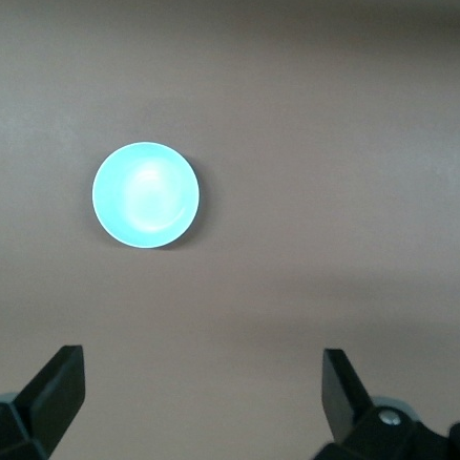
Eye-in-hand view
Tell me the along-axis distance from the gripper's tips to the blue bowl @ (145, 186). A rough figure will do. around 0.34 m
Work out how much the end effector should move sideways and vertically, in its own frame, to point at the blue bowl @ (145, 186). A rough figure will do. 0.09 m to the left, 0.05 m up
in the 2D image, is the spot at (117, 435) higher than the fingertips no
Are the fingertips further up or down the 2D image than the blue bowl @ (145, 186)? down
